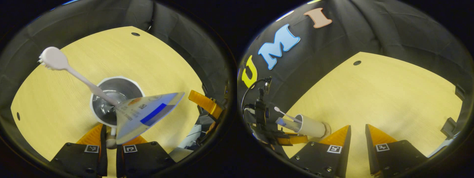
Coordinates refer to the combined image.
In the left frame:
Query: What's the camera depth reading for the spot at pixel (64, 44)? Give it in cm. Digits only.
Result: 31.2
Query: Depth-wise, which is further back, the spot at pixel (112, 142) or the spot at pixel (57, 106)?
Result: spot at pixel (57, 106)
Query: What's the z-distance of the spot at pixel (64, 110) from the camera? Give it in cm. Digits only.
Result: 21.4
